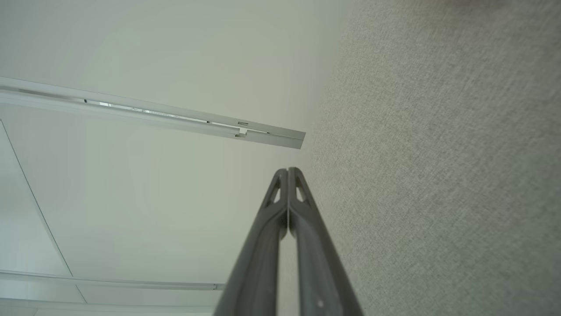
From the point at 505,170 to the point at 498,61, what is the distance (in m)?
0.059

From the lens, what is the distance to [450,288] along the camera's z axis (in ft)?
0.395

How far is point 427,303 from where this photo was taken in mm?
133

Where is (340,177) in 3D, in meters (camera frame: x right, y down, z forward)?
(0.073, 0.026, 0.260)

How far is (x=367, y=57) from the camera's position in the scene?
24.5cm

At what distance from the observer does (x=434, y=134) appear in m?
0.145

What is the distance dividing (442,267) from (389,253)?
0.045 m

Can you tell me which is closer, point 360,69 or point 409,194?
point 409,194

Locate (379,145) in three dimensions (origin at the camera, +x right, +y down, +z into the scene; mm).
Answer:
(92, -10, 198)

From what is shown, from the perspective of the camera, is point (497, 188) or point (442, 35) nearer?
point (497, 188)

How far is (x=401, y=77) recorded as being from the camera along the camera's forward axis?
183 millimetres

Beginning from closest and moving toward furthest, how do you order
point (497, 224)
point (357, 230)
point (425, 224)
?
point (497, 224)
point (425, 224)
point (357, 230)

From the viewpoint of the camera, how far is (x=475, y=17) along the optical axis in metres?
0.124

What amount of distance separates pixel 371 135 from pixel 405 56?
0.074 metres

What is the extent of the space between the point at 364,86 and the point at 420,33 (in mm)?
77

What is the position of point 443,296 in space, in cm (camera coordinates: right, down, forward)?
(9.7, 8.3, 12.4)

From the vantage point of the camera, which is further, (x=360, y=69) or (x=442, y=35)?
(x=360, y=69)

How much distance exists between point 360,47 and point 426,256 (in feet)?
0.781

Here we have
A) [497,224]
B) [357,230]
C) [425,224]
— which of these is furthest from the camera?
[357,230]

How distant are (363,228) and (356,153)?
3.04 inches

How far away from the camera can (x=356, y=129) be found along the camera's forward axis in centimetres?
24.1

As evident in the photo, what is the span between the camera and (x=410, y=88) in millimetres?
172

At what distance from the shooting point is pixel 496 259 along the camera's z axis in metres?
0.101
